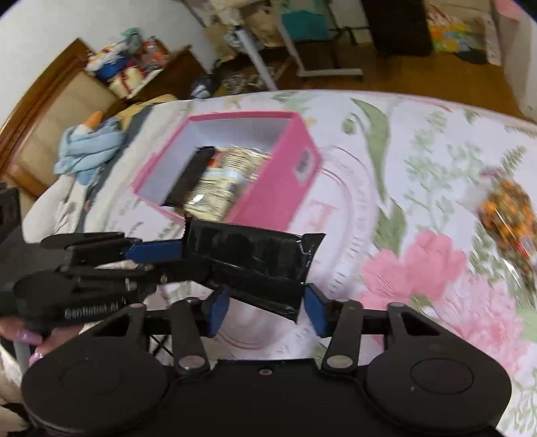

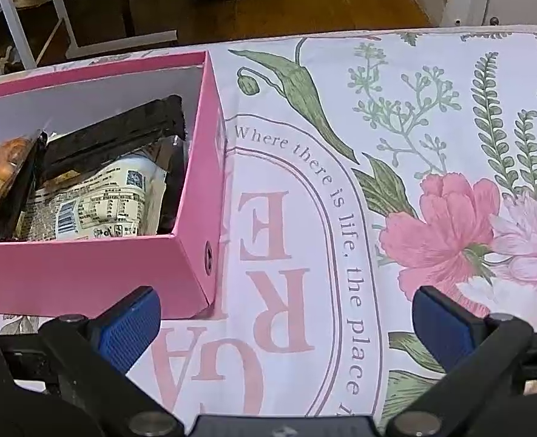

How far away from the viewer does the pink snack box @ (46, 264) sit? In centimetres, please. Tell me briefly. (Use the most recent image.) Roughly 28.4 centimetres from the viewpoint.
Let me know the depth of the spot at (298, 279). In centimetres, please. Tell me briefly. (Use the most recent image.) 35.8 centimetres.
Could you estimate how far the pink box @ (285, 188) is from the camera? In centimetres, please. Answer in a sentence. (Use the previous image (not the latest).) The camera is 34.3 centimetres from the pink box @ (285, 188).
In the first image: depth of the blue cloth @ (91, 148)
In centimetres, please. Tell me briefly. Estimated at 83.5 centimetres.
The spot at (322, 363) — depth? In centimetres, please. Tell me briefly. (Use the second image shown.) Approximately 31.2 centimetres.
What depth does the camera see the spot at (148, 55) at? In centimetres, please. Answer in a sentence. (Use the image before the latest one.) I'd estimate 105.2 centimetres.
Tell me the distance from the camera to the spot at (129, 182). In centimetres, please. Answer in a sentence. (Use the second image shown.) The camera is 31.4 centimetres from the spot at (129, 182).
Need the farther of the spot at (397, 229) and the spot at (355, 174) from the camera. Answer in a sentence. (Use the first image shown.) The spot at (355, 174) is the more distant one.
